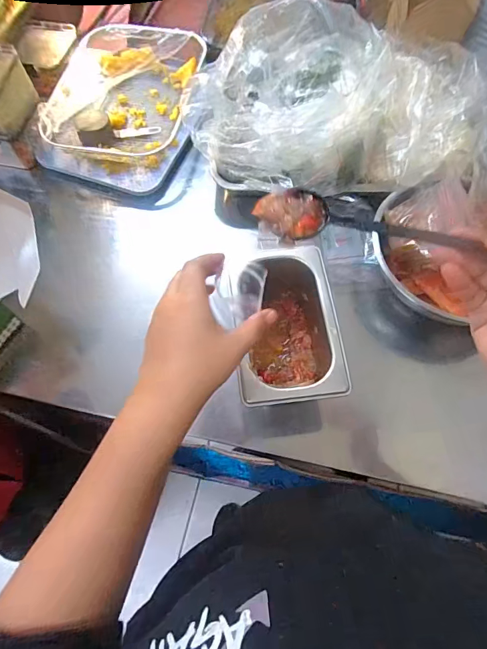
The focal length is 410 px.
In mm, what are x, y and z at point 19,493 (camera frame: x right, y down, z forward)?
(-319, 240, 578)

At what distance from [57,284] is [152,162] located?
0.25 m

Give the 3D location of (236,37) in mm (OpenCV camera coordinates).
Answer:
(-9, -351, 497)

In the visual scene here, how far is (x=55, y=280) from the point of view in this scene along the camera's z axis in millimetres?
663

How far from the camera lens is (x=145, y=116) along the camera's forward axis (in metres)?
0.67

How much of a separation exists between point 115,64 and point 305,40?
0.36 meters

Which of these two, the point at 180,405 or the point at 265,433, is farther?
the point at 265,433

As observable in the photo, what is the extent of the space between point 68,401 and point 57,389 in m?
0.04

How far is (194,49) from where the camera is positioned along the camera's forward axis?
0.67 m

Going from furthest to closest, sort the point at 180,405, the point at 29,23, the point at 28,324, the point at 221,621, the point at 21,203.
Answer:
1. the point at 29,23
2. the point at 28,324
3. the point at 21,203
4. the point at 180,405
5. the point at 221,621

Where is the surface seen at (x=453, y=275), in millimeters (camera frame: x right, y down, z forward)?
(144, -34, 279)

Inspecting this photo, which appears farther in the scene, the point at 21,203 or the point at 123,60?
the point at 123,60

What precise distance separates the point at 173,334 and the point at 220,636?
18.0 cm

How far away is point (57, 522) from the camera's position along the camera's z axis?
11.16 inches

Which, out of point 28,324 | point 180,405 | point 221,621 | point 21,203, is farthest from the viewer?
point 28,324

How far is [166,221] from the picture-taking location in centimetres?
72.3

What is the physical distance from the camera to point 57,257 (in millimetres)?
670

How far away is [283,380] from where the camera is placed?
47.5 centimetres

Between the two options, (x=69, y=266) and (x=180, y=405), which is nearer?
(x=180, y=405)

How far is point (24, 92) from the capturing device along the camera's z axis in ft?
1.91

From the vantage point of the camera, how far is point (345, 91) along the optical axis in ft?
1.91

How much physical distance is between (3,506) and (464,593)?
56.4 cm

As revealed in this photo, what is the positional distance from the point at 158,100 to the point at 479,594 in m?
0.76
